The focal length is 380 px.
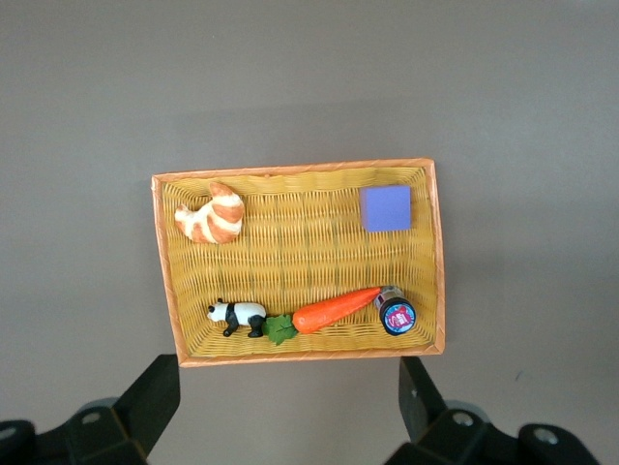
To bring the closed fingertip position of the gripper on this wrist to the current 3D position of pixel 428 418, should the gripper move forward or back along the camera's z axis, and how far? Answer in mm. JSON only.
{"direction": "back", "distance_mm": 52}

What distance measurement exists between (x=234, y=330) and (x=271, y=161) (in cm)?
27.0

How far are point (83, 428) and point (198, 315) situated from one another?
50.5 centimetres

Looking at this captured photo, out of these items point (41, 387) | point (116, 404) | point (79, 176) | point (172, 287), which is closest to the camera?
point (116, 404)

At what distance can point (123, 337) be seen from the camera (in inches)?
24.34

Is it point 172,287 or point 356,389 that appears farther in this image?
point 356,389

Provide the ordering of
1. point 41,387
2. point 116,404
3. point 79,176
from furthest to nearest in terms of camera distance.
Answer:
point 41,387 > point 79,176 > point 116,404

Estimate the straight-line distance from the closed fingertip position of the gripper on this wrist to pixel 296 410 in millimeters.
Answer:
522

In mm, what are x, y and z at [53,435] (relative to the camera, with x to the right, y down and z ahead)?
(-74, 57, 106)

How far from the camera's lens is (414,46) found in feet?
1.833

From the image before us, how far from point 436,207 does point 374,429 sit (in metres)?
0.392

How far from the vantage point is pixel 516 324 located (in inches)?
24.08

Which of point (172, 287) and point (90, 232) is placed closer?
point (172, 287)

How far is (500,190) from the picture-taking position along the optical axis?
0.584 metres

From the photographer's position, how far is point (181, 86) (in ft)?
1.864

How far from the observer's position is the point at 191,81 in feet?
1.861

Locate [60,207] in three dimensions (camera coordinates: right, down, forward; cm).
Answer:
(-40.2, -4.6, 59.2)

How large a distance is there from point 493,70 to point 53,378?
0.866 m

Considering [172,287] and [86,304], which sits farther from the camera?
[86,304]

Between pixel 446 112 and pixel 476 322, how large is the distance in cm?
33.8

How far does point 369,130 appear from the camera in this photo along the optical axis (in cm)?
57.5

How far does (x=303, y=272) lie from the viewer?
1.960 ft

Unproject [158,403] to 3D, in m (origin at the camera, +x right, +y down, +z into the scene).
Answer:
(-0.055, 0.059, 0.131)

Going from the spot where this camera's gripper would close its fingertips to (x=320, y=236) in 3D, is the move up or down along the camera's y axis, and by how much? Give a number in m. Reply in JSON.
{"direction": "up", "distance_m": 0.062}

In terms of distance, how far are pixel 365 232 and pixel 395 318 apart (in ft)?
0.466

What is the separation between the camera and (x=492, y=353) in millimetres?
618

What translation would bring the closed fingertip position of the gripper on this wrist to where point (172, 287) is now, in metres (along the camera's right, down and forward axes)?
(-0.194, 0.012, 0.383)
